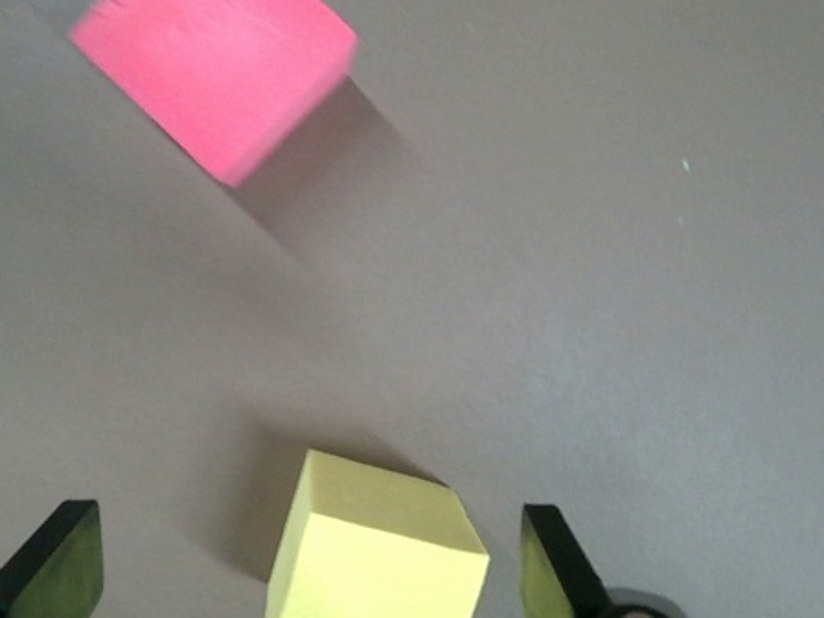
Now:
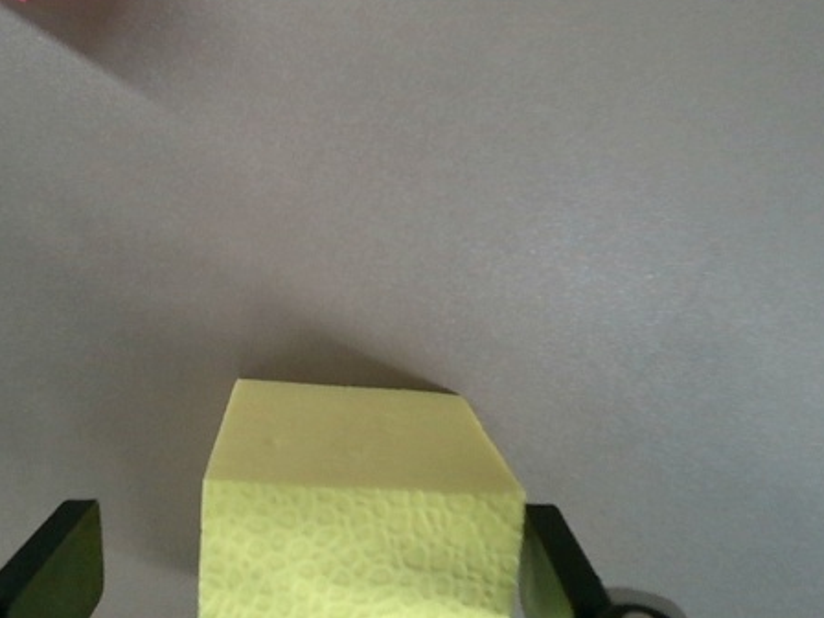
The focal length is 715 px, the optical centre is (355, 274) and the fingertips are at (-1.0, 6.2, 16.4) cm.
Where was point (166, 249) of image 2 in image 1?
[285, 356]
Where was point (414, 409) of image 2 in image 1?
[423, 491]
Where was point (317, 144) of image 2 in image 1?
[395, 311]
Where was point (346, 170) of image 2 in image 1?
[409, 331]
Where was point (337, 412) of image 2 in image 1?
[377, 484]
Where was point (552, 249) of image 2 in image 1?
[531, 402]
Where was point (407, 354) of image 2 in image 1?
[422, 455]
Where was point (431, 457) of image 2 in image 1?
[434, 524]
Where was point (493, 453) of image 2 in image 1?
[470, 527]
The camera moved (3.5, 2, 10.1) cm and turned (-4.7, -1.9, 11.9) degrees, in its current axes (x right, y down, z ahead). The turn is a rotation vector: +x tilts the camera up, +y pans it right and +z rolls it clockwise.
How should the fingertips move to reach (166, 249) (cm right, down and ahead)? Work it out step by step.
In image 1: (285, 356)
Lens distortion: small
Without the rotation = (285, 356) rotated by (4.7, 1.9, -11.9) degrees = (321, 307)
Shift in x = 321 - 166 = 155 px
Pixels from centre = 321 - 355 = -34 px
Depth = (focal length × move right - pixels from centre × move ahead) / shift = (715 × 3.5 - (-34) × 10.1) / 155 = (2502.5 - (-343.4)) / 155 = 2845.9 / 155 = 18.4 cm
Right of the camera = (x - centre x) × depth / focal length = (166 - 355) × 18.4 / 715 = -4.9 cm
Down from the camera = (y - centre y) × depth / focal length = (249 - 274) × 18.4 / 715 = -0.6 cm
Offset = (right, down, depth) - fingertips = (-4.9, -0.6, 18.4) - (-1.0, 6.2, 16.4) = (-3.9, -6.8, 2.0) cm
If I closed now, would that point be between the fingertips? no
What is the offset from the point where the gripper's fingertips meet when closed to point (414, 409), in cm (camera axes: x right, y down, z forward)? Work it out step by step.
In image 1: (423, 491)
Lens distortion: small
Without the rotation = (423, 491) rotated by (4.7, 1.9, -11.9) degrees = (482, 409)
Shift in x = 482 - 414 = 68 px
Pixels from centre = 482 - 355 = 127 px
Depth = (focal length × move right - pixels from centre × move ahead) / shift = (715 × 3.5 - 127 × 10.1) / 68 = (2502.5 - 1282.7) / 68 = 1219.8 / 68 = 17.9 cm
Right of the camera = (x - centre x) × depth / focal length = (414 - 355) × 17.9 / 715 = 1.5 cm
Down from the camera = (y - centre y) × depth / focal length = (409 - 274) × 17.9 / 715 = 3.4 cm
Offset = (right, down, depth) - fingertips = (1.5, 3.4, 17.9) - (-1.0, 6.2, 16.4) = (2.5, -2.8, 1.5) cm
If I closed now, would that point be between the fingertips? no
